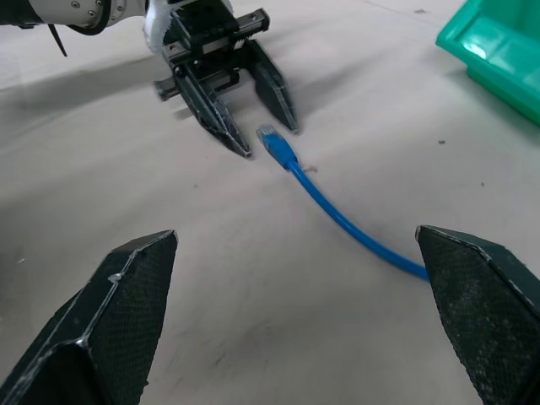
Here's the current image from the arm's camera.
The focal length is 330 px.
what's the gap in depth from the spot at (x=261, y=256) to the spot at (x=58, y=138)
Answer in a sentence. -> The spot at (x=58, y=138) is farther from the camera than the spot at (x=261, y=256) by 0.093 m.
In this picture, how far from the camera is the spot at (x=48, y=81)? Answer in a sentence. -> The camera sees the spot at (x=48, y=81) at a depth of 0.316 m.
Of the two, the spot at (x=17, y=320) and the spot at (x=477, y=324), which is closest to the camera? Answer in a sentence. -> In the comparison between the spot at (x=17, y=320) and the spot at (x=477, y=324), the closer to the camera is the spot at (x=477, y=324).
